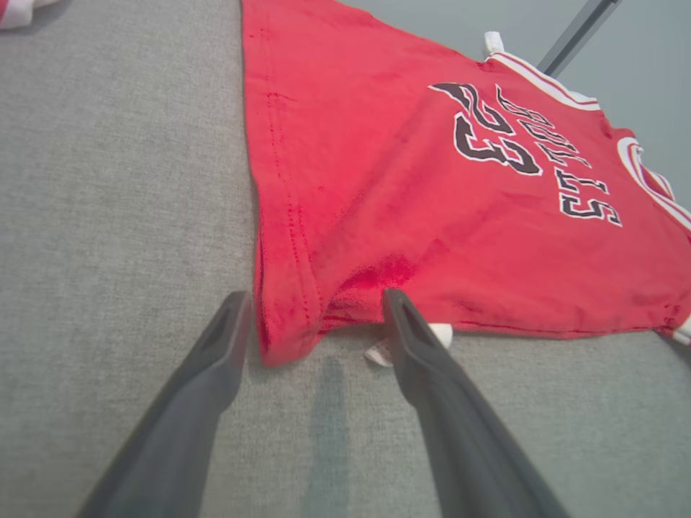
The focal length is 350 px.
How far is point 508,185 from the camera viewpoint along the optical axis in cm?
23.1

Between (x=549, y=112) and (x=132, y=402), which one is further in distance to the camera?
(x=549, y=112)

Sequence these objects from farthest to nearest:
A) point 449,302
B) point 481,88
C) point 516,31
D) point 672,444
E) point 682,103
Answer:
point 682,103, point 516,31, point 481,88, point 672,444, point 449,302

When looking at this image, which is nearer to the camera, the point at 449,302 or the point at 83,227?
the point at 83,227

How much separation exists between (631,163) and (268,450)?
1.342 ft

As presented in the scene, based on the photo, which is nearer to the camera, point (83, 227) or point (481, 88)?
point (83, 227)

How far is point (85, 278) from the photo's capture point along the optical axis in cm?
11.0

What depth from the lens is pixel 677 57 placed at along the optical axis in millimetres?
772

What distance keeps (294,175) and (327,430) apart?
106mm

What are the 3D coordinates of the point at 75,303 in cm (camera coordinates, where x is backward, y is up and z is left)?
(-10.6, -1.4, 8.5)

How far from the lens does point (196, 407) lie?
7.1 cm

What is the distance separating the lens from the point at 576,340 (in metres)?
0.192

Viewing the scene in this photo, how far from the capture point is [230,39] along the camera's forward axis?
0.216 m

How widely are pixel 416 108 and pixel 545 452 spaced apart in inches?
8.15

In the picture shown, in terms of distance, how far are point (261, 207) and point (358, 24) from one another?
0.249m

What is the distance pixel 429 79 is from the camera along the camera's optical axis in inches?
11.08

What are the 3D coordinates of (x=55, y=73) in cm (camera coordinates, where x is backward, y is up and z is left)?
(-14.6, 8.4, 13.1)

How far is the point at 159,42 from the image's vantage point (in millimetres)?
185

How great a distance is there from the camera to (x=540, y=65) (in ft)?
2.469

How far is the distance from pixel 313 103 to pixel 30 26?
146mm

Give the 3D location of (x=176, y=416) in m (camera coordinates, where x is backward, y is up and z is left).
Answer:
(-0.067, -0.031, 0.033)

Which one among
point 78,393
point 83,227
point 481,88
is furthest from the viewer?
point 481,88

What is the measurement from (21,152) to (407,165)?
0.168 m
